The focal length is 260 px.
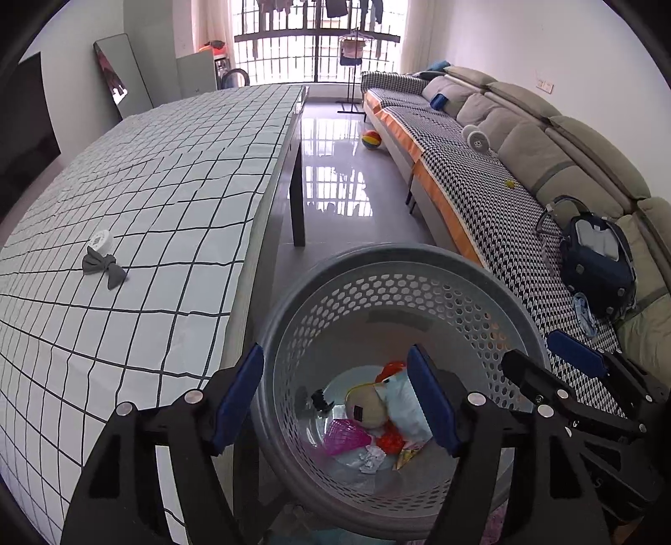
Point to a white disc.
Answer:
(101, 240)

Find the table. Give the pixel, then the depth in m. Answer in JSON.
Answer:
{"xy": [146, 175], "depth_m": 0.291}

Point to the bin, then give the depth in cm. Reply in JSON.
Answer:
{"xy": [419, 268], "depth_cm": 26.5}

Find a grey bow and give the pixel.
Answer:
[104,267]

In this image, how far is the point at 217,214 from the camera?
0.230 meters

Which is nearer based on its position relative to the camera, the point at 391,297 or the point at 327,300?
the point at 327,300

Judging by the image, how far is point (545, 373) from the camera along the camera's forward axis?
97 mm

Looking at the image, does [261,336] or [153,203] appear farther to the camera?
[153,203]

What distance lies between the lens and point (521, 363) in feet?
0.368

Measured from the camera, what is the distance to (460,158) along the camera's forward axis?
100.5 centimetres

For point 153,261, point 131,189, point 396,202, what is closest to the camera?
point 153,261

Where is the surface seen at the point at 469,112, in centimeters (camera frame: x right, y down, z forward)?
(98.5, -124.8, 141.6)

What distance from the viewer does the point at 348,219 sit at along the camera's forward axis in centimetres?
139.2

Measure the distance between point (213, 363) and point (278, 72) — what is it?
13.288 ft

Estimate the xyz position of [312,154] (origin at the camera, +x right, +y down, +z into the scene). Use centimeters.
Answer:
(-18.7, -101.2, 188.8)

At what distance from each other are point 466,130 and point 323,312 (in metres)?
1.481

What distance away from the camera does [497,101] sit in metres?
1.247

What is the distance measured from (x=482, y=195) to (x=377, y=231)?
0.628m

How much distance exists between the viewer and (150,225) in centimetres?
22.0

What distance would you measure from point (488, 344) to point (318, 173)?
5.532 ft

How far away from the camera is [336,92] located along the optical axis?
2.922 meters
